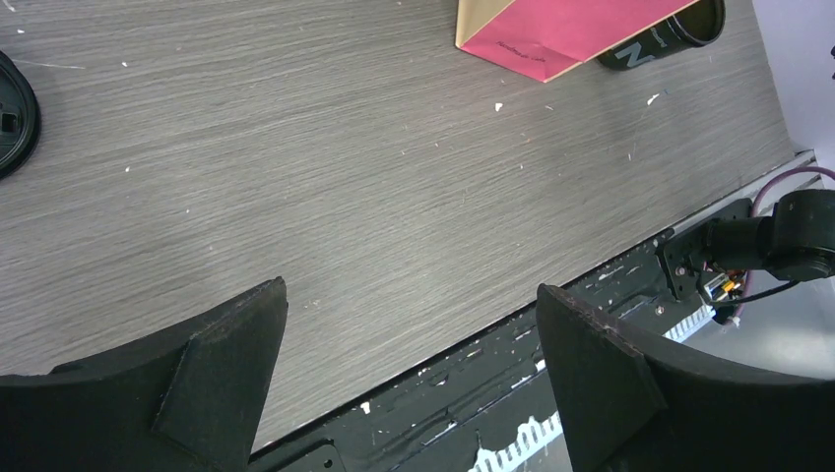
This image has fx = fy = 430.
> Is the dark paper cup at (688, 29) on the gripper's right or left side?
right
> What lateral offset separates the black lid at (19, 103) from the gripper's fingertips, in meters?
left by 0.236 meters
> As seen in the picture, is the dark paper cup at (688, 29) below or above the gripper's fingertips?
above
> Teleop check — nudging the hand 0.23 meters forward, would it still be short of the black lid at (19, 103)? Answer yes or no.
no
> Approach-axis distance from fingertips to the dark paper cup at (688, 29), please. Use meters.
0.342 meters
